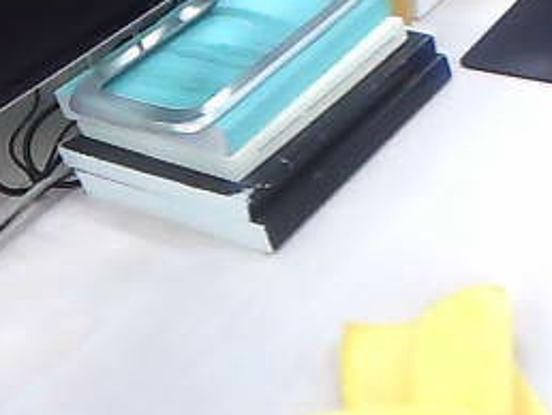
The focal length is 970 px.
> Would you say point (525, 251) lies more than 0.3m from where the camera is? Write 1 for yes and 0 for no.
1
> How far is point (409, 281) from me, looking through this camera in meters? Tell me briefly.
It's about 0.715m away.
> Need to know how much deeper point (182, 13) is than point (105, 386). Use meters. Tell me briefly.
by 0.213m
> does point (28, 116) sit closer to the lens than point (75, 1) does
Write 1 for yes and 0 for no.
0
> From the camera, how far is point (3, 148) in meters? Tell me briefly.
It's roughly 0.879m from the lens.
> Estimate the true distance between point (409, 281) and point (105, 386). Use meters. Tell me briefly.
Just about 0.222m.
